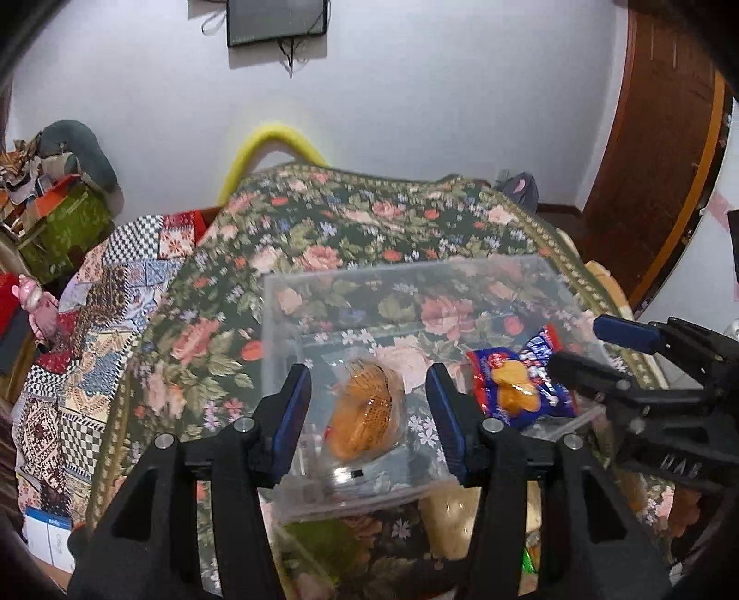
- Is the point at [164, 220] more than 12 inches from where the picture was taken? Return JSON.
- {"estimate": true}
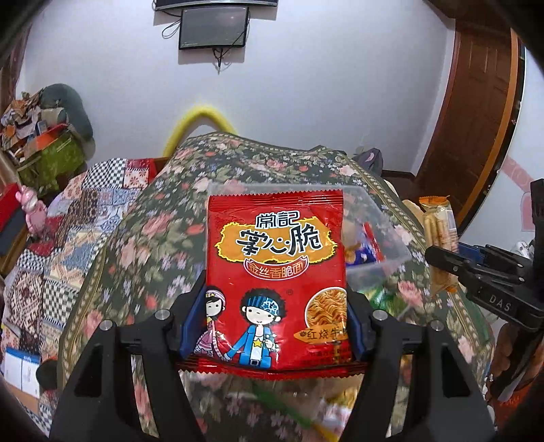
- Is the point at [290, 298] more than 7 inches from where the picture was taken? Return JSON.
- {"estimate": false}
